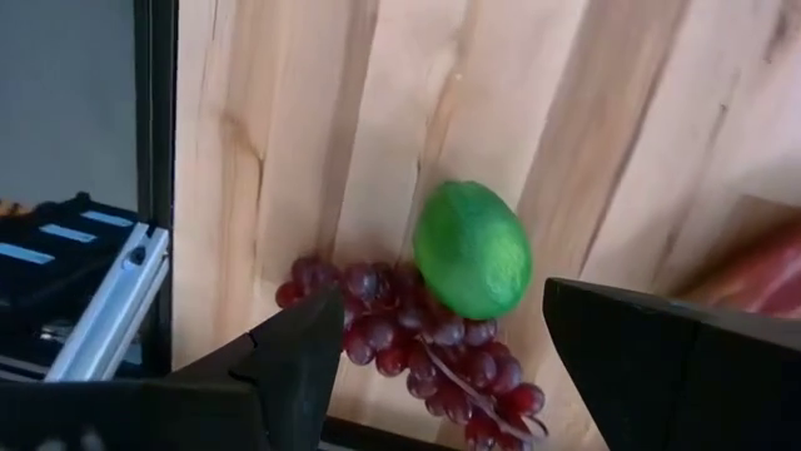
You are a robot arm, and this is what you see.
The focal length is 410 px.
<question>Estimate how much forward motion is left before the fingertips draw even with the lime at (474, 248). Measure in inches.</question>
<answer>Around 2 in</answer>
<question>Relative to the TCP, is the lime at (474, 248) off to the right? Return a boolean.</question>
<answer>True</answer>
